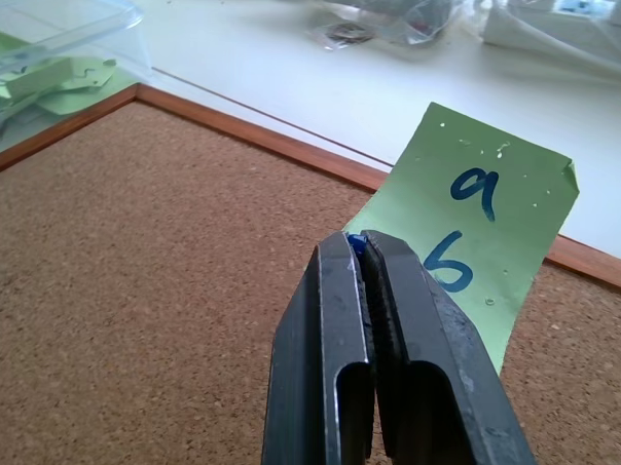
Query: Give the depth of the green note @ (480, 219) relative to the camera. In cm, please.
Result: 12.0
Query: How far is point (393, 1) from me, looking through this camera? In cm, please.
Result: 37.8
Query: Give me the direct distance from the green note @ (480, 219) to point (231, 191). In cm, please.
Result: 15.1
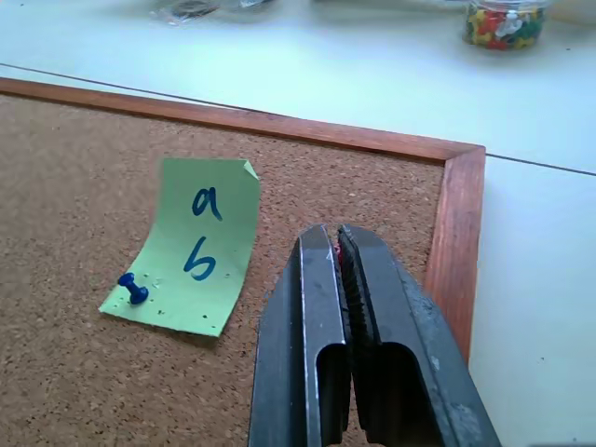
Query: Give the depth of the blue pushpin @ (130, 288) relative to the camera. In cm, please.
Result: 13.7
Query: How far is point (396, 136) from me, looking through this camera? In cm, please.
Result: 19.7
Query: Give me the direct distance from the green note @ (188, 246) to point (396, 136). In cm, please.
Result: 12.2
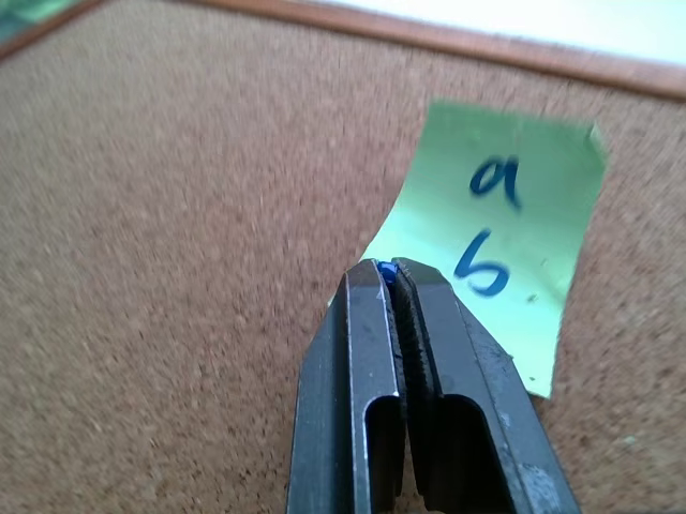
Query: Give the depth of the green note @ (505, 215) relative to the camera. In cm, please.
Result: 11.6
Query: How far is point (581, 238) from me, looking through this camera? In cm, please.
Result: 11.1
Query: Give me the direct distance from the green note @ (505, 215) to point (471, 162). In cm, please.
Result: 1.8
